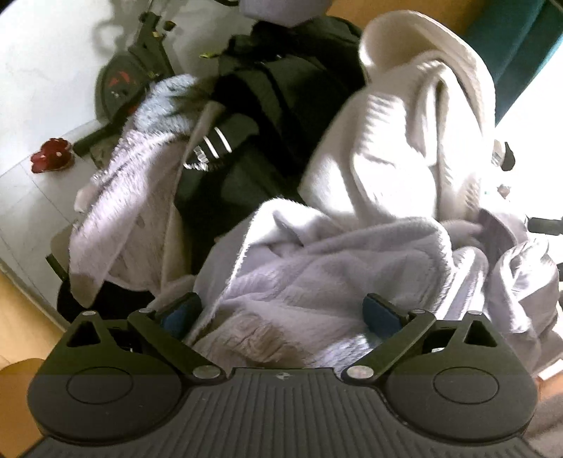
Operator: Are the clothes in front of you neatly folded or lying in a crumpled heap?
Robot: The clothes are lying in a crumpled heap.
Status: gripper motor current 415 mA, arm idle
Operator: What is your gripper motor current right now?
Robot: 415 mA
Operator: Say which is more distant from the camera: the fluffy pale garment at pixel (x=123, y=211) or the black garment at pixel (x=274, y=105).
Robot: The fluffy pale garment
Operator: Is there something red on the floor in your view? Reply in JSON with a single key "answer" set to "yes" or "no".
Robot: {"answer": "yes"}
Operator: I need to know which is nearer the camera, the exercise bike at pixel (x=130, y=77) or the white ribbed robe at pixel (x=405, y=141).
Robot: The white ribbed robe
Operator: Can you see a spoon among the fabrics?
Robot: No, there is no spoon in view.
